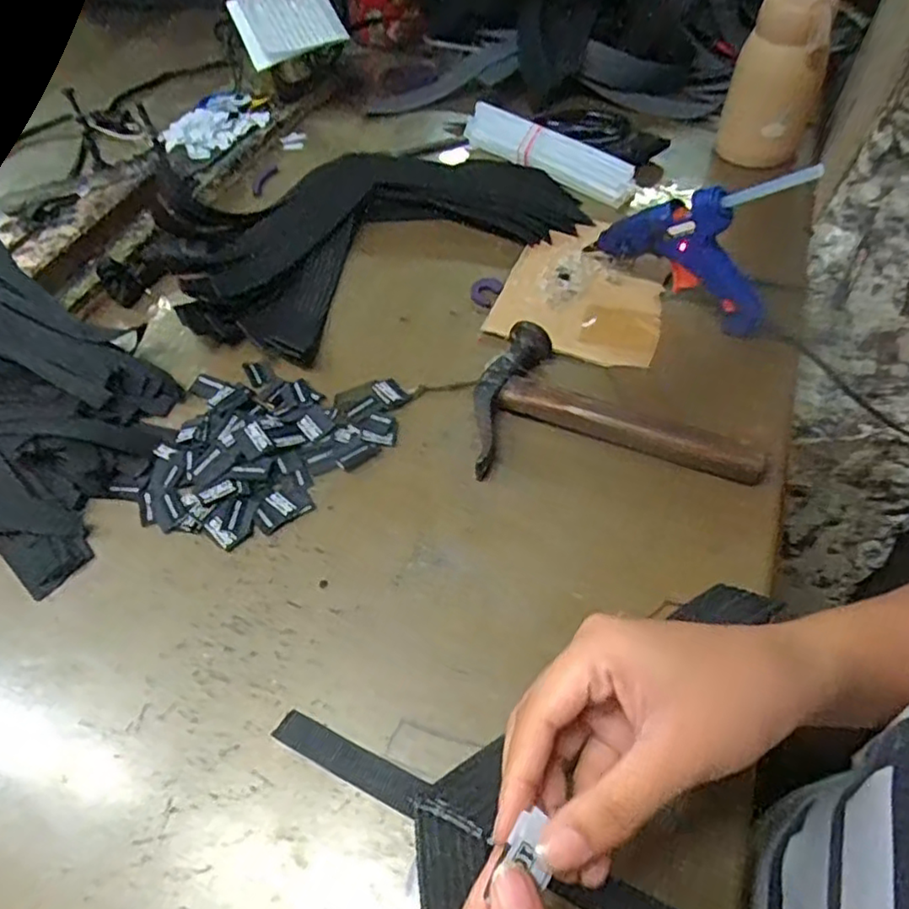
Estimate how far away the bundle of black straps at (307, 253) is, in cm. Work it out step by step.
Edge pixels: (103, 262), (592, 222)
Actual size ≈ 42.7 cm
Size in pixels = √((592 - 103)² + (262 - 222)²) = 491 px
Focal length ≈ 640 px
Depth = focal length × actual size / size in pixels = 640 × 42.7 / 491 = 55.7 cm
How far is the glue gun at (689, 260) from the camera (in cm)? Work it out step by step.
Edge pixels: (820, 163), (724, 330)
Actual size ≈ 13.7 cm
Size in pixels = √((820 - 724)² + (330 - 163)²) = 193 px
Depth = focal length × actual size / size in pixels = 640 × 13.7 / 193 = 45.4 cm
